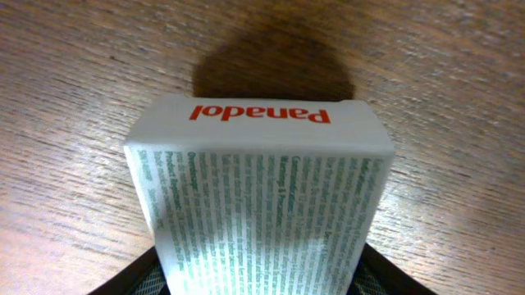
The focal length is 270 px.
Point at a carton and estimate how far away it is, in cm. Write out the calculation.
Pixel: (259, 171)
Edge pixels: (138, 194), (380, 194)
Size in the image = 380 − 138 = 242 px
True size ≈ 5.2 cm
Distance from the camera = focal length × true size / size in the image = 270 × 5.2 / 242 = 5.8 cm
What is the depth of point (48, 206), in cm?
10.4
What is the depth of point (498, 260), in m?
0.092
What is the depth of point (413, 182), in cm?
8.0
